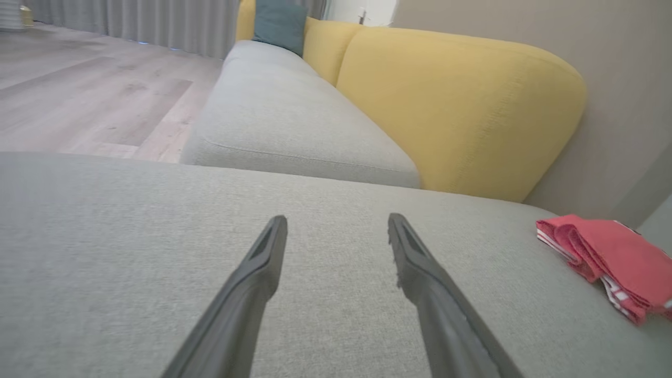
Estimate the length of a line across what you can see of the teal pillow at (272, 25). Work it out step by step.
Physical size ≈ 43.0 cm
Edges: (254, 24), (303, 29)
Apparent size = sqrt((303 - 254)^2 + (29 - 24)^2) = 49 px
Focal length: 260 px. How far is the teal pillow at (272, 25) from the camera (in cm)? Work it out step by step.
Distance from the camera = focal length * physical size / apparent size = 260 * 43.0 / 49 = 228.2 cm
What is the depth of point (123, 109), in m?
1.232
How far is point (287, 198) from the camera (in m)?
0.314
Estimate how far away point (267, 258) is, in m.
0.079
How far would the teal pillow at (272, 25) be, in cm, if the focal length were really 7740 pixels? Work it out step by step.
Distance from the camera = focal length * physical size / apparent size = 7740 * 43.0 / 49 = 6792.2 cm
